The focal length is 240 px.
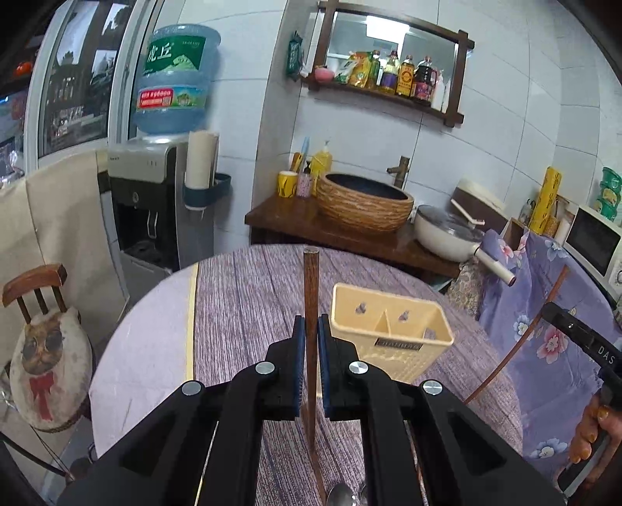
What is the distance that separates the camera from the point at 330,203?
800mm

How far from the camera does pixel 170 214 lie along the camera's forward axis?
617 mm

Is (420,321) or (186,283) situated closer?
(420,321)

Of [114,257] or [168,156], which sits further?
[114,257]

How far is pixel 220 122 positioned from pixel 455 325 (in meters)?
0.96

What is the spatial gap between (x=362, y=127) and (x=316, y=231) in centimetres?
60.8

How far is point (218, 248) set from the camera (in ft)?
3.19

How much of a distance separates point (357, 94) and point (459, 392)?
1167mm

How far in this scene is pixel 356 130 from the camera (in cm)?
98.7

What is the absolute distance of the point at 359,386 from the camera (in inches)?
2.75

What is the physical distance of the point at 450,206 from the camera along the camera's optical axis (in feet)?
3.43

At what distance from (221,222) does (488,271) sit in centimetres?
103.5

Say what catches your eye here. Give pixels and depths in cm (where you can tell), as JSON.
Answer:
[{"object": "woven basin", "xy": [364, 202], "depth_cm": 73.0}, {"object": "wooden counter", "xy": [294, 221], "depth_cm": 81.1}, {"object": "brown wooden chopstick", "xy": [311, 287]}, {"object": "chair", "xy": [42, 334]}, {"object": "water dispenser", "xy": [151, 210]}, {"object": "round table", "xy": [248, 303], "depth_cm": 42.4}]

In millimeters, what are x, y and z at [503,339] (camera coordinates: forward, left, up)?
(673, -750, -305)

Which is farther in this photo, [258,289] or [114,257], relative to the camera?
[114,257]

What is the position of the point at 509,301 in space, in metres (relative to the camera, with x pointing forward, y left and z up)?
(0.659, -0.743, -0.149)

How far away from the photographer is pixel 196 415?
52mm

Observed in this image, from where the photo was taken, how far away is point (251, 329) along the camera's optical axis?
1.254 feet
